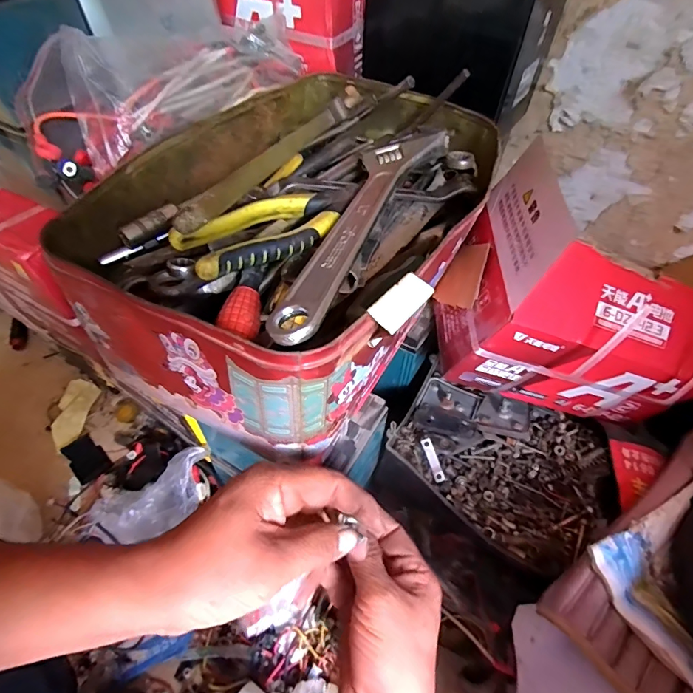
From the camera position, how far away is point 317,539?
26.5 centimetres

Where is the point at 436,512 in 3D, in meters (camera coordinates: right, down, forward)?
(0.139, 0.256, 0.661)

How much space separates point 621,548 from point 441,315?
1.055 ft

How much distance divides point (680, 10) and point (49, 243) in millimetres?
674

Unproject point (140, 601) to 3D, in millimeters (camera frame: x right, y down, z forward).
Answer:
(-109, 135, 227)

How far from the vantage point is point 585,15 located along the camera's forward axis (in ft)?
1.71

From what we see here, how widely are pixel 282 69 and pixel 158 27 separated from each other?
133mm

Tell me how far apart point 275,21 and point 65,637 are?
0.59 m

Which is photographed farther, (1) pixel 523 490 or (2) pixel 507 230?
(1) pixel 523 490

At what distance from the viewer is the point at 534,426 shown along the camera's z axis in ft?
1.97

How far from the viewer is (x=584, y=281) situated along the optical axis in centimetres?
45.6

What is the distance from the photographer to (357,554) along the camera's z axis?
0.972ft

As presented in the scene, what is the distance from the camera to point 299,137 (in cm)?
39.0

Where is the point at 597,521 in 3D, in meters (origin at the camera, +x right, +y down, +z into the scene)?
(0.319, 0.223, 0.545)

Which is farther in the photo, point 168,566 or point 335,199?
point 335,199

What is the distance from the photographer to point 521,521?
554mm

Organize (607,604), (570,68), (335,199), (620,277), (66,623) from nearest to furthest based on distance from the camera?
(66,623) < (335,199) < (607,604) < (620,277) < (570,68)

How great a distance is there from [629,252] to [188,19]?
670mm

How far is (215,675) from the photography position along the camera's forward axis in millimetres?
611

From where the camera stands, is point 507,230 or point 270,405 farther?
point 507,230

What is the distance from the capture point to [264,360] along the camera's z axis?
243mm

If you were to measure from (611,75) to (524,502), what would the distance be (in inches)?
22.15

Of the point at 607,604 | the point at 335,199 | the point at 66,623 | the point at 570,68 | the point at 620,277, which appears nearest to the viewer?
the point at 66,623
